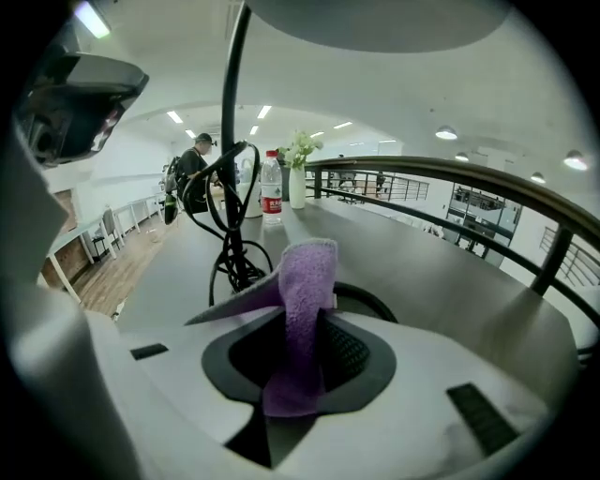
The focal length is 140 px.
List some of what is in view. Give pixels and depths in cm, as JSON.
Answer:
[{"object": "cloth", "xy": [305, 291], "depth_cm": 9.7}, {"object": "lamp stem", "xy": [231, 141], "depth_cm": 9.5}]

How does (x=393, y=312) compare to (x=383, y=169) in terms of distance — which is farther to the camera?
(x=383, y=169)

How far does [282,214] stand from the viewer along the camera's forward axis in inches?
21.60

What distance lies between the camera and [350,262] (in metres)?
0.27

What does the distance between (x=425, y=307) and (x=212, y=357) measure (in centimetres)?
25.9

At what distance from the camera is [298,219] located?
495 mm

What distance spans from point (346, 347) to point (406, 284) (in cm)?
21.3

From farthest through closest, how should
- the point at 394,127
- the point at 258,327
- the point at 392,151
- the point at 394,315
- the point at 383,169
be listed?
the point at 392,151, the point at 394,127, the point at 383,169, the point at 394,315, the point at 258,327

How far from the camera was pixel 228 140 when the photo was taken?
92mm

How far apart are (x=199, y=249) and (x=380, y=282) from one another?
0.40 meters

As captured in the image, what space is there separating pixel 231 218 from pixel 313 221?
1.215 ft

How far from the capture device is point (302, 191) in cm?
59.4

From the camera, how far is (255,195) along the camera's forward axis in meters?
0.48

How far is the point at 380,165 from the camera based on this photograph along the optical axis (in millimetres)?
599

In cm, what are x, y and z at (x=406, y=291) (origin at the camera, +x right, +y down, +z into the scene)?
(17.3, 8.9, 19.3)

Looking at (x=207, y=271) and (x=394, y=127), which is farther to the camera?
(x=394, y=127)

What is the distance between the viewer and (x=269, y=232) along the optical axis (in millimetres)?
396

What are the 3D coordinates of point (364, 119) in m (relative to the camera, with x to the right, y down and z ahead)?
(1.468, -2.756, 2.576)
